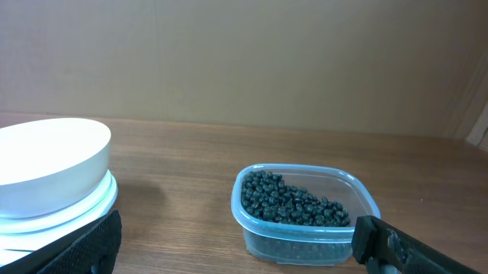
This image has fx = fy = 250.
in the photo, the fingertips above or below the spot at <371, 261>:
above
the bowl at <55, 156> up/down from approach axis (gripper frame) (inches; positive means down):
4.3
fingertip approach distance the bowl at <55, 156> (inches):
9.9
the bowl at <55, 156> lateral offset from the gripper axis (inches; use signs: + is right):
-11.2
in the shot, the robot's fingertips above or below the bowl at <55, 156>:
below
